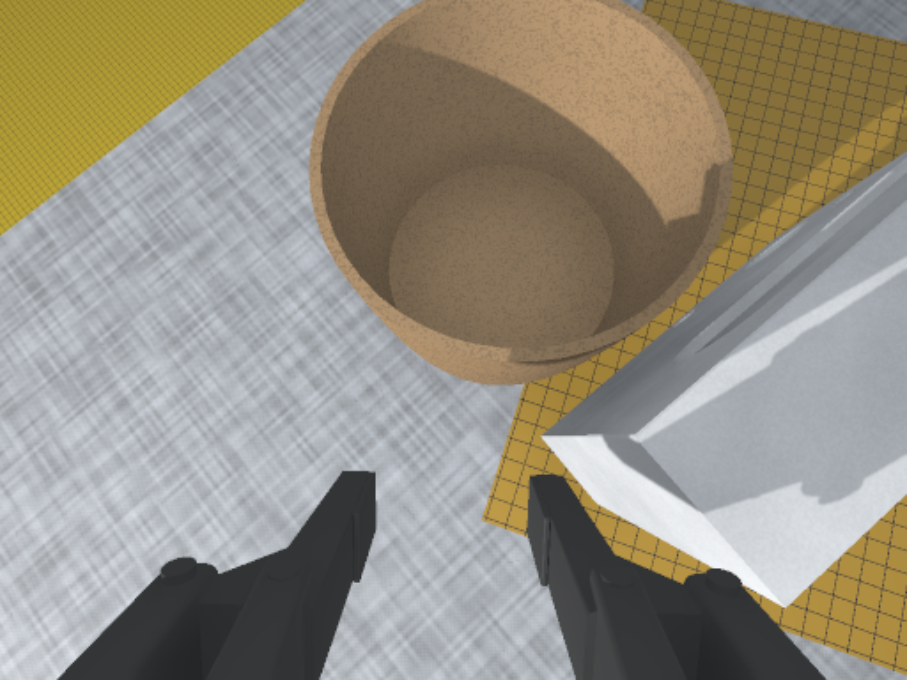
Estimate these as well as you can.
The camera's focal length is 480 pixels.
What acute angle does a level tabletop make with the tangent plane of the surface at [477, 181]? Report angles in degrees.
0 deg.
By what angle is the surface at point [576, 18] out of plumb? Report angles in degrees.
0 deg.
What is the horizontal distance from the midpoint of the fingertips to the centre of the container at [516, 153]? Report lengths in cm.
11 centimeters.
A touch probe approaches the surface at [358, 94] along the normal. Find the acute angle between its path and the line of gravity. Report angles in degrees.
90 deg.
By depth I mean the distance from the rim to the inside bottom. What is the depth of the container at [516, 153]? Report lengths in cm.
10 centimeters.
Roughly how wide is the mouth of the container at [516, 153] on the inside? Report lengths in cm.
13 centimeters.
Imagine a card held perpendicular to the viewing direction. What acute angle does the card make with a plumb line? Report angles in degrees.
78 deg.
